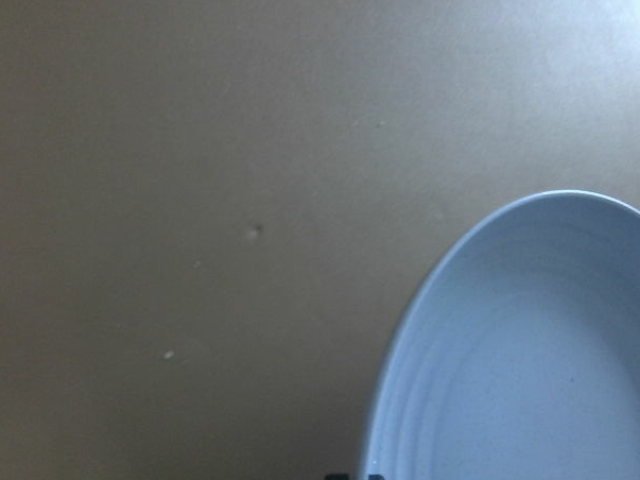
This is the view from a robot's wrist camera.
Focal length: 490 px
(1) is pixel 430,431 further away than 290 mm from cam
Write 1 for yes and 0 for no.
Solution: 0
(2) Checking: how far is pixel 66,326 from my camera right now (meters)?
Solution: 0.16 m
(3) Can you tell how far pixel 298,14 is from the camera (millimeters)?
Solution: 217 mm
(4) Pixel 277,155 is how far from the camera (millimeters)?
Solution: 205 mm
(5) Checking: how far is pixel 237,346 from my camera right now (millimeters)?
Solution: 188 mm
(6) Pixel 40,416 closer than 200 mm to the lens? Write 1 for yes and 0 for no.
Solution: 1
